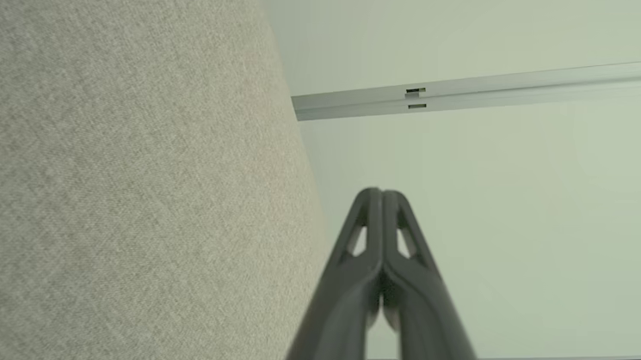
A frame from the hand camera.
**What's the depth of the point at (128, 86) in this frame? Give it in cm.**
19.8

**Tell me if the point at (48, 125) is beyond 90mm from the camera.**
Yes.

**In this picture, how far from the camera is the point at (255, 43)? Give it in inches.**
13.5

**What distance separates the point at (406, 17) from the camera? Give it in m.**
0.671

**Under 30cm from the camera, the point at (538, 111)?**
No.

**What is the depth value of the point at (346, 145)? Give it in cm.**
85.5

